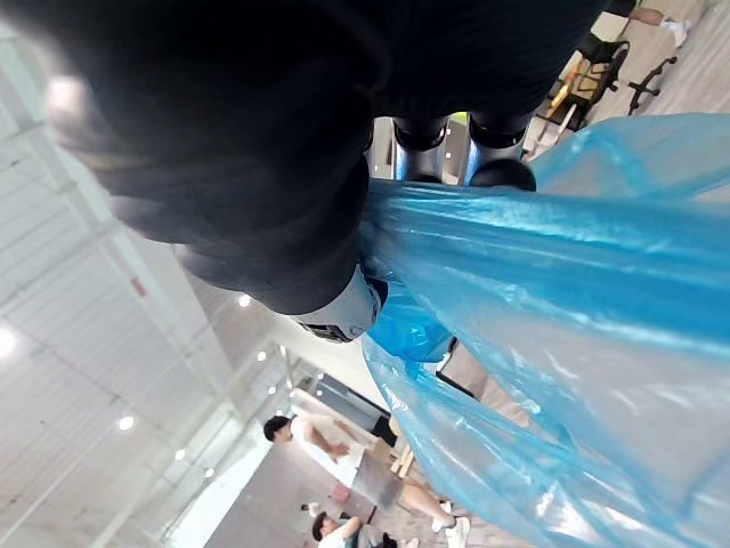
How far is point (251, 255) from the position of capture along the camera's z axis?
6.8 cm

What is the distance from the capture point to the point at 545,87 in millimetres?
73

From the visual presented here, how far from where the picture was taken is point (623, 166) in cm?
19.1

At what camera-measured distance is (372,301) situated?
112 millimetres

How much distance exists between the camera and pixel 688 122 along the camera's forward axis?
188mm

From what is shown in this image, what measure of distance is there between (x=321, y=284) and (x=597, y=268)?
6.0cm

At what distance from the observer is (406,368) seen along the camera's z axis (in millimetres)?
175

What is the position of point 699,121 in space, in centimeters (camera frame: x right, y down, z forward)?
(19.3, -9.3, 18.7)

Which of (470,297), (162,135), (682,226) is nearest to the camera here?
(162,135)

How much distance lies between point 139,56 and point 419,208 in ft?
0.221

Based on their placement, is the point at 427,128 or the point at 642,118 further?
the point at 642,118

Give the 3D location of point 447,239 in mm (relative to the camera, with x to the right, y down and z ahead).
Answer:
(23, -12, 88)

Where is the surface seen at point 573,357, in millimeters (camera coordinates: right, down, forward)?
(48, 16, 76)

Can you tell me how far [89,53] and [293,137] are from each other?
24 mm

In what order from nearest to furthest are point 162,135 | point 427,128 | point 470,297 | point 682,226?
1. point 162,135
2. point 682,226
3. point 470,297
4. point 427,128

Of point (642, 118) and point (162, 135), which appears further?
point (642, 118)

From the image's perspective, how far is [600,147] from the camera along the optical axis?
0.660 feet

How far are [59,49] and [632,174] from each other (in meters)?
0.241

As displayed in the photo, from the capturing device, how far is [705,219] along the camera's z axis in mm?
66

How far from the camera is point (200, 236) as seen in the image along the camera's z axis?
6.0 centimetres

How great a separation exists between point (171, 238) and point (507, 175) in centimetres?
10.6

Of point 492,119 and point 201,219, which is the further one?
point 492,119
